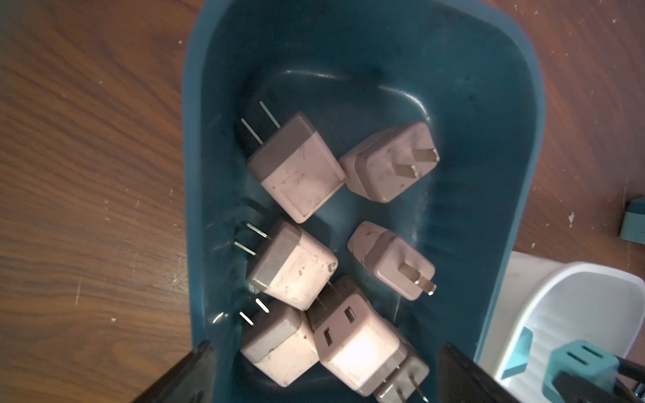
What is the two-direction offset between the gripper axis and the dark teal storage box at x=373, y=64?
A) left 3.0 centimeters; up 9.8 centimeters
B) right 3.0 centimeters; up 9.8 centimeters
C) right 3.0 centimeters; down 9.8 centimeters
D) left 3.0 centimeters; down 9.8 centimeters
B
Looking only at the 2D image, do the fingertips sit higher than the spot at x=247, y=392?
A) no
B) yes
B
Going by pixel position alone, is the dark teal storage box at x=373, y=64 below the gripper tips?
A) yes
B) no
B
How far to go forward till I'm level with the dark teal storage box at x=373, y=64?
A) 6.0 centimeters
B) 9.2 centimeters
B
